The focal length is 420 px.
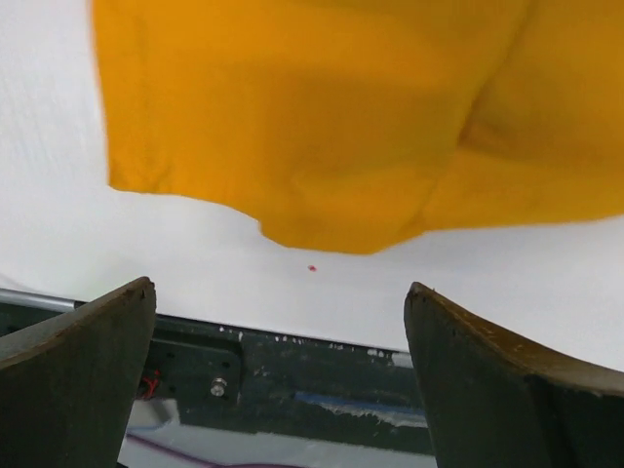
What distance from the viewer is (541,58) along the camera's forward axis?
17.4 cm

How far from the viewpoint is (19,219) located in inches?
9.62

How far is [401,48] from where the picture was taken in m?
0.174

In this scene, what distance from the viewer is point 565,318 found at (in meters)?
0.261

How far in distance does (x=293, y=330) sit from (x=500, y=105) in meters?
0.182

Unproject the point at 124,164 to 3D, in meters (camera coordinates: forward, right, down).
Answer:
(0.216, -0.098, -0.036)

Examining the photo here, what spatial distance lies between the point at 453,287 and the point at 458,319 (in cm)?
15.5

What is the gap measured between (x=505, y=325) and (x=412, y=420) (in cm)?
11.8

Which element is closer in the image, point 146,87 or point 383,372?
point 146,87

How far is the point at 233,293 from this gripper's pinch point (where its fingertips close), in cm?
12.7

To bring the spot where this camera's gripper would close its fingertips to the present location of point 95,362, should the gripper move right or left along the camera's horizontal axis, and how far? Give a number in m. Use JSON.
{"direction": "left", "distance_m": 0.042}

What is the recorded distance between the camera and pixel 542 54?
0.173 metres

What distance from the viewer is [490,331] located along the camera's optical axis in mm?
97

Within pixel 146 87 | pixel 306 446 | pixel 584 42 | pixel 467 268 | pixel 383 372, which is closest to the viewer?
pixel 584 42

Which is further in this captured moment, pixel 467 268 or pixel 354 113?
pixel 467 268

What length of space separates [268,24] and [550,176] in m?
0.147

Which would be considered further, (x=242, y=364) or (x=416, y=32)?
(x=242, y=364)

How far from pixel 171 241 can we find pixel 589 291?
0.805 feet

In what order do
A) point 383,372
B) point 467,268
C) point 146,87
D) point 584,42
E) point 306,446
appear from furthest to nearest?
point 306,446 → point 383,372 → point 467,268 → point 146,87 → point 584,42

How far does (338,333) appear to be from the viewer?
0.283 metres

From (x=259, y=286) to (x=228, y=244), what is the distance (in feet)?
0.117

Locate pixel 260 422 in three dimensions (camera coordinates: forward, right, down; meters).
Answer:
(0.351, -0.043, 0.159)

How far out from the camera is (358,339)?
11.23 inches

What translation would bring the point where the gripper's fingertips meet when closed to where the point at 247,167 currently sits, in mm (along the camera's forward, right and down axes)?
(63, -21, -52)

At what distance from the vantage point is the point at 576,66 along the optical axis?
17.5 centimetres

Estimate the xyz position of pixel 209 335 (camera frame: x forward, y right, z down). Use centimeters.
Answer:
(29.0, -7.2, 7.1)

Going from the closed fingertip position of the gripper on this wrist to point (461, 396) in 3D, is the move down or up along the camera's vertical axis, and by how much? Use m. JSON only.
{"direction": "down", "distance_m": 0.019}
